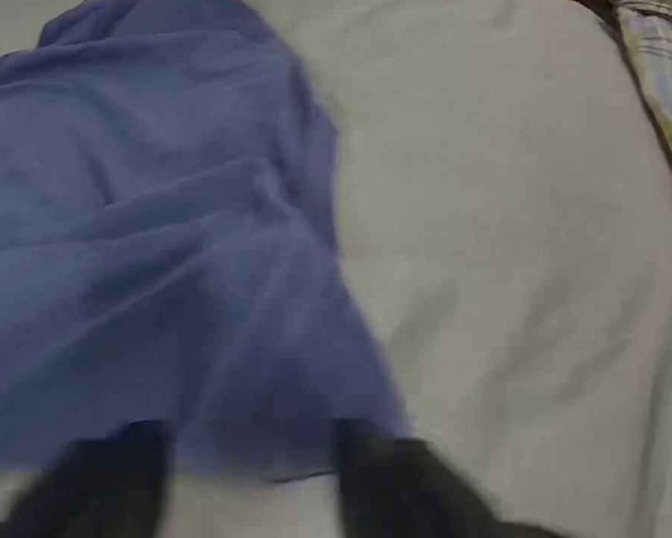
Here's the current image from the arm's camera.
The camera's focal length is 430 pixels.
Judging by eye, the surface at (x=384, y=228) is 211 mm from the camera.
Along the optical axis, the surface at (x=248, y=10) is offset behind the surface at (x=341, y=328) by 96 mm.
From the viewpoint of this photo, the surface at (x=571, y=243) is 211 mm away.
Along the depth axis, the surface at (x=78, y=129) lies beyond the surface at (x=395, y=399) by 67 mm.
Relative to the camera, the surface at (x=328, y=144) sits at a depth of 235 mm.
